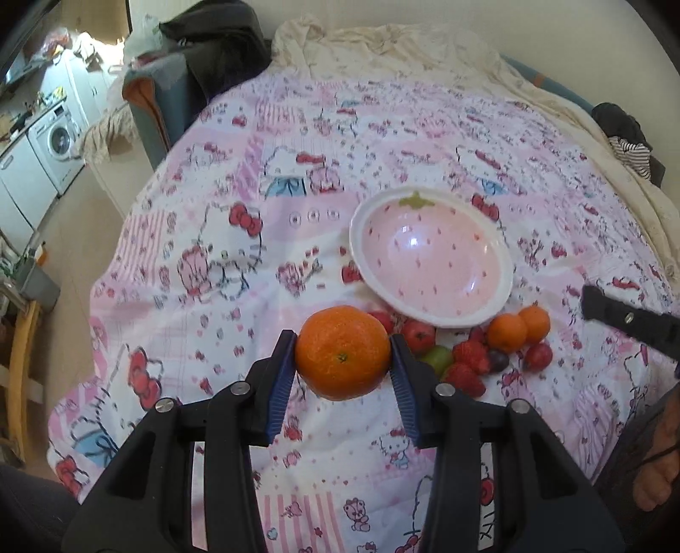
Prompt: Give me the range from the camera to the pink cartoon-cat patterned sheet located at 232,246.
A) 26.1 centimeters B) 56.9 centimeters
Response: A) 26.1 centimeters

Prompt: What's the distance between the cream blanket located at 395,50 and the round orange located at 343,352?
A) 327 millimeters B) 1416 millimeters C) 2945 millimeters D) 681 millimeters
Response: B) 1416 millimeters

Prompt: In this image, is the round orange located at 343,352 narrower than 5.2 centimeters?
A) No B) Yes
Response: B) Yes

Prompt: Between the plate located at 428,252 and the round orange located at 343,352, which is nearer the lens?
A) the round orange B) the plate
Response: A) the round orange

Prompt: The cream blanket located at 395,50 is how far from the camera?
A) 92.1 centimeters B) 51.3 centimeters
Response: A) 92.1 centimeters

